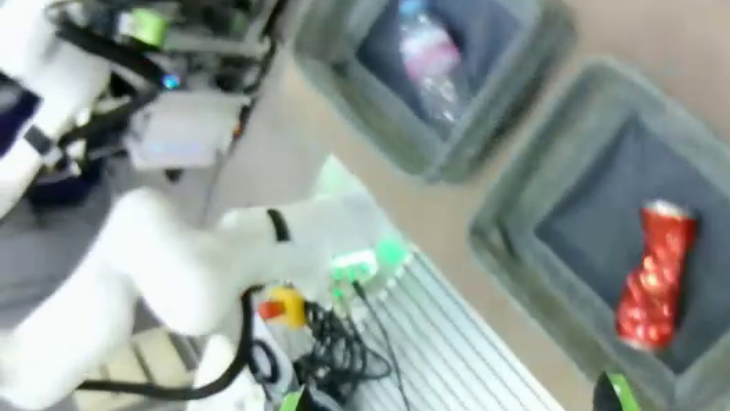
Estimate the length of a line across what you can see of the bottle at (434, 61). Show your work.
Actual size ≈ 6.1 cm
Edges: (407, 74), (459, 51)
Apparent size = √((459 − 407)² + (74 − 51)²) = 57 px
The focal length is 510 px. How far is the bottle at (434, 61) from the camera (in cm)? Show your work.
Depth = focal length × actual size / apparent size = 510 × 6.1 / 57 = 54.6 cm
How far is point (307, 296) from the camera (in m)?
0.860
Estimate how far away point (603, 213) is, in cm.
46.0
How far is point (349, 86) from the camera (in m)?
0.609
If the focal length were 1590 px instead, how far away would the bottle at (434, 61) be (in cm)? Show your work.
Depth = focal length × actual size / apparent size = 1590 × 6.1 / 57 = 170.2 cm
